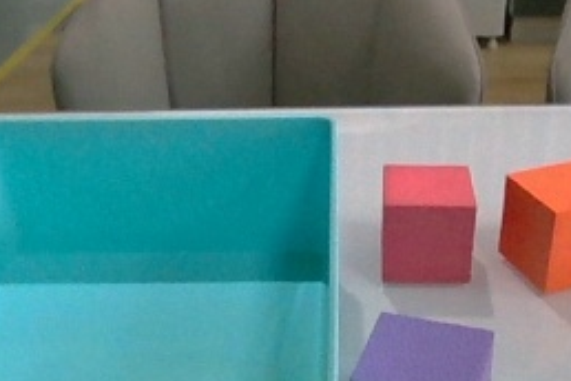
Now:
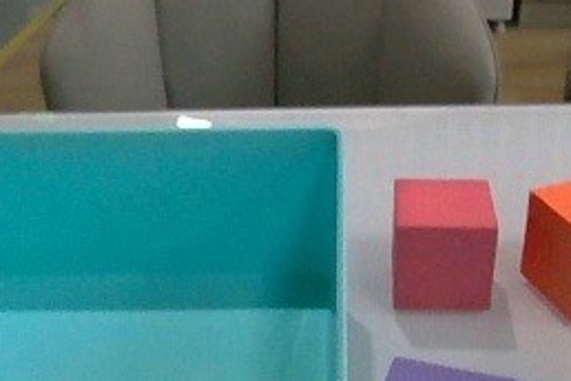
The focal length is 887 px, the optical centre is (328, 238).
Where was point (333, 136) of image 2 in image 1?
[327, 124]
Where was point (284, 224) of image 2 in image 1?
[282, 206]
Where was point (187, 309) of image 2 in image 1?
[193, 282]
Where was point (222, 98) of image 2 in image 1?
[222, 100]
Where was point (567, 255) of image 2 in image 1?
[539, 232]
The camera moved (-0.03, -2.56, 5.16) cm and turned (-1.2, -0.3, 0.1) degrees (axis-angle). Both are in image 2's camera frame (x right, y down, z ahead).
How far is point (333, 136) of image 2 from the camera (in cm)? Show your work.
Match in image 1: (327, 124)
Lens distortion: small
Without the rotation = (327, 124) rotated by (1.2, 0.3, -0.1) degrees = (331, 105)
Disparity in y = 105 - 136 = -31 px
Pixels from centre = 105 - 238 = -133 px
Depth = (focal length * move down - pixels from centre * move ahead) / disparity = (887 * (-2.56) - (-133) * 5.16) / (-31) = (-2270.72 - (-686.28)) / (-31) = -1584.44 / (-31) = 51.1 cm
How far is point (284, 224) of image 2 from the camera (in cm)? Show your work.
Match in image 1: (282, 206)
Lens distortion: small
Without the rotation = (282, 206) rotated by (1.2, 0.3, -0.1) degrees = (287, 187)
Disparity in y = 187 - 224 = -37 px
Pixels from centre = 187 - 238 = -51 px
Depth = (focal length * move down - pixels from centre * move ahead) / disparity = (887 * (-2.56) - (-51) * 5.16) / (-37) = (-2270.72 - (-263.16)) / (-37) = -2007.56 / (-37) = 54.3 cm
